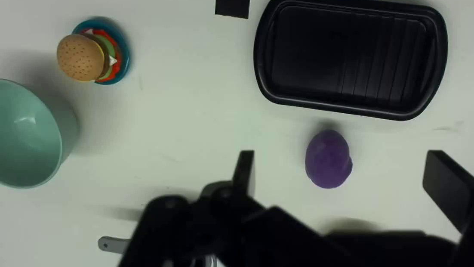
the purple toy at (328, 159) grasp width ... 6.6 cm.
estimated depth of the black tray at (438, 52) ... 42.5 cm.
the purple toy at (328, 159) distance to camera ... 44.6 cm.
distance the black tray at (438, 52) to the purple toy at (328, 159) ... 20.6 cm.
